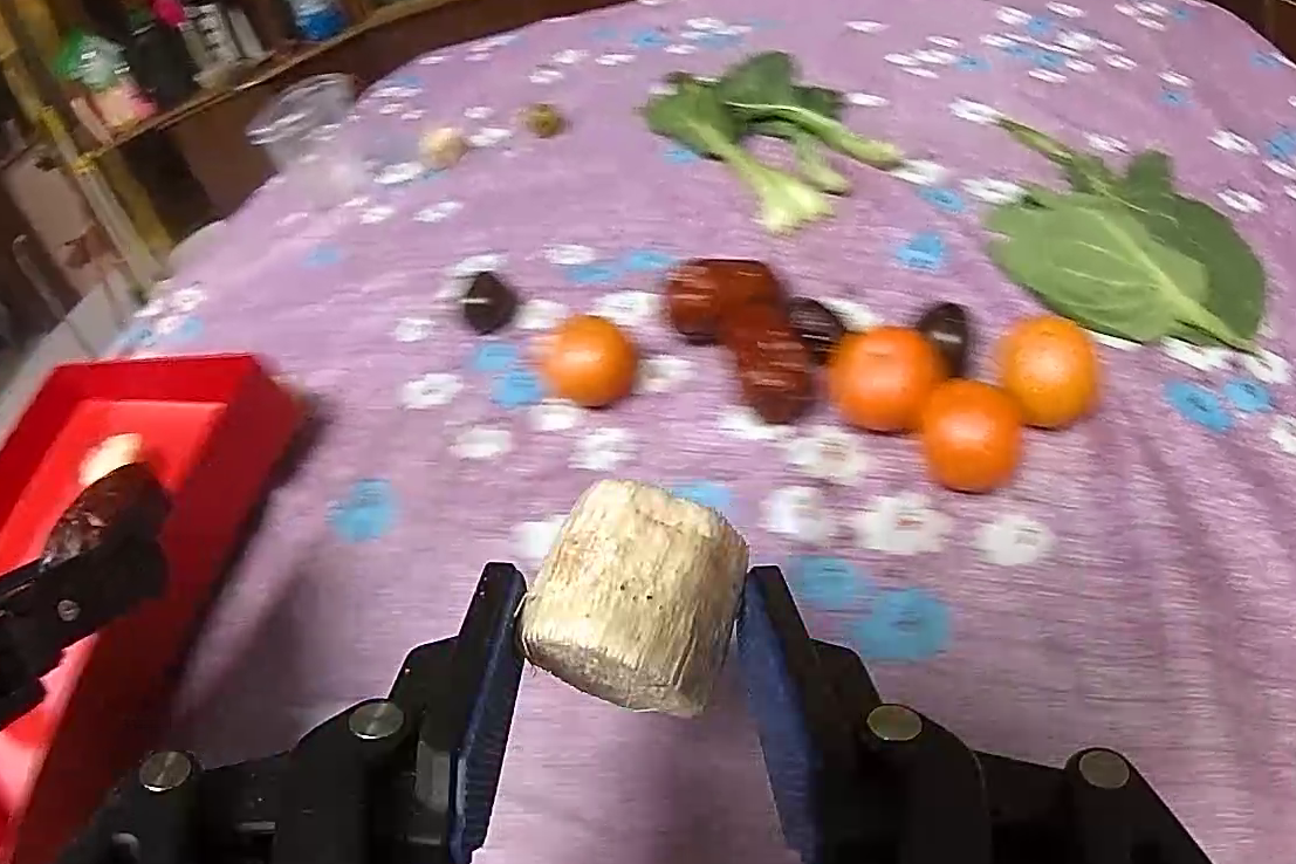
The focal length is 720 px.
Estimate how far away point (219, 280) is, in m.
0.46
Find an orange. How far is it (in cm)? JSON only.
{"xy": [1042, 357], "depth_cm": 19.1}
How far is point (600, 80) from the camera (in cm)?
52.4
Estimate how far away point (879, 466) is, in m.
0.21
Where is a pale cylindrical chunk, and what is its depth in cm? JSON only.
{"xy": [632, 605], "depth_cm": 10.2}
